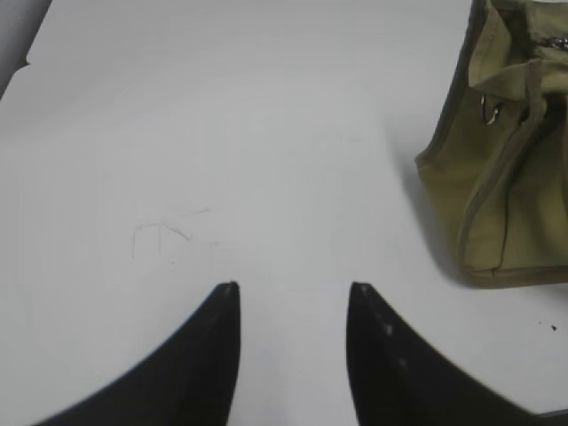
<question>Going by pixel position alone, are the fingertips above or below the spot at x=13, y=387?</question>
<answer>Above.</answer>
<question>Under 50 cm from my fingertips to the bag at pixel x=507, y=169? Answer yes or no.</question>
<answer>Yes.</answer>
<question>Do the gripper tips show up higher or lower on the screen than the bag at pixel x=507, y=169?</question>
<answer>Lower.</answer>
